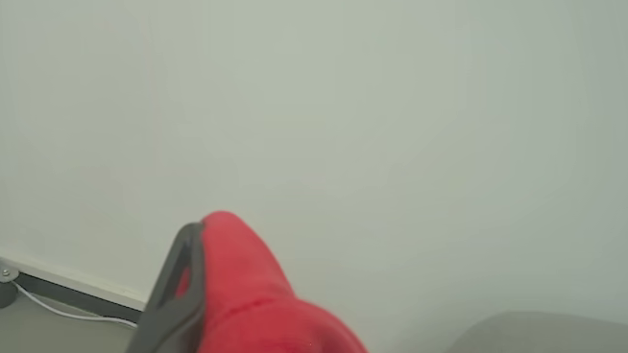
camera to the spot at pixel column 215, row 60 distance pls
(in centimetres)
65.5 centimetres.
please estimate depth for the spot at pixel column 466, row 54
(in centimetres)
That's 60.4 centimetres.
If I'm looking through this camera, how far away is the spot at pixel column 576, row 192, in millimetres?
647 millimetres or so.
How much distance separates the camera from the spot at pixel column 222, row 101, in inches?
Roughly 26.6 inches.
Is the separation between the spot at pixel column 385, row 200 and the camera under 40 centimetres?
no
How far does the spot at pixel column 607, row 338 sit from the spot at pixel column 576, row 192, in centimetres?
That's roughly 19.3 centimetres.
